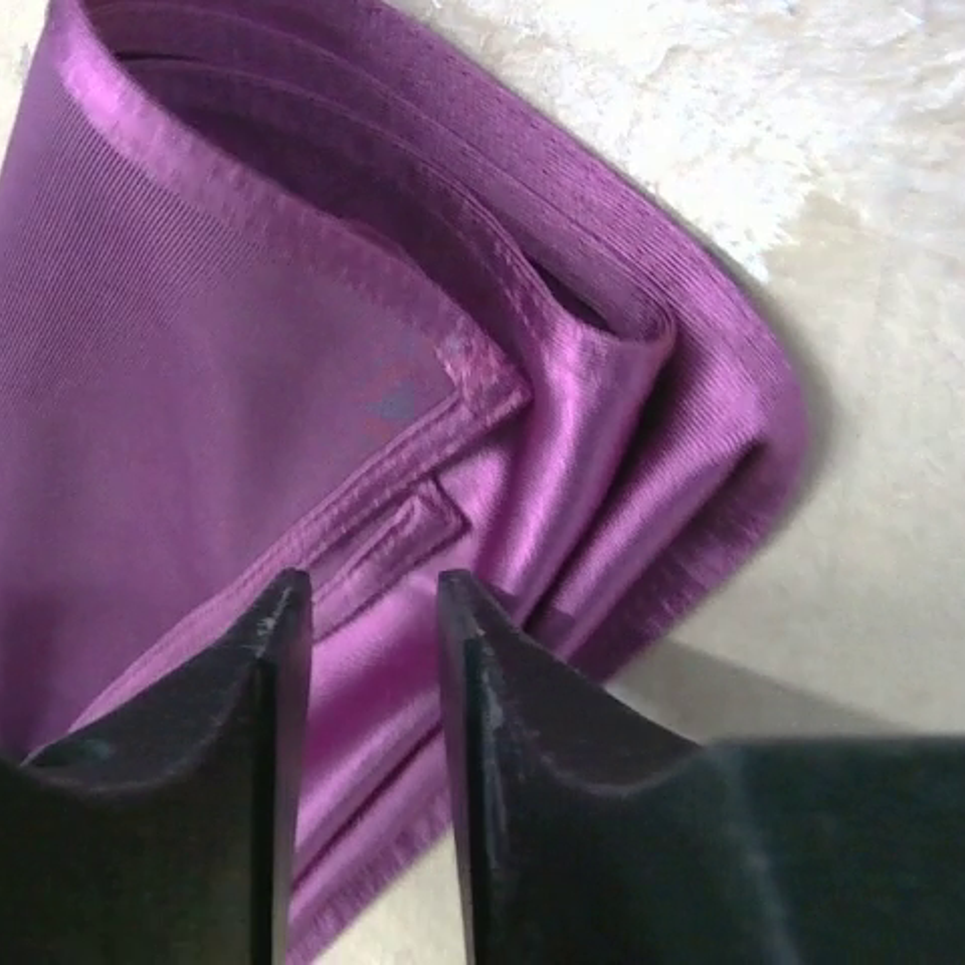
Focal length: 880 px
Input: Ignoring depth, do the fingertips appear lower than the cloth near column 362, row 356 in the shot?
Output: yes
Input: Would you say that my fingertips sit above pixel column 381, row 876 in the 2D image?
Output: yes
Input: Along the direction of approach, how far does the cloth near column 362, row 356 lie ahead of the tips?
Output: 2.7 cm
